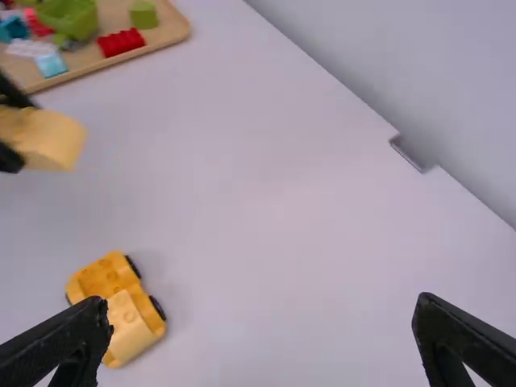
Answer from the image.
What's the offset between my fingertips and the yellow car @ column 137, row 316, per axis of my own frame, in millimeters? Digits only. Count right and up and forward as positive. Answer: -102, -129, +120
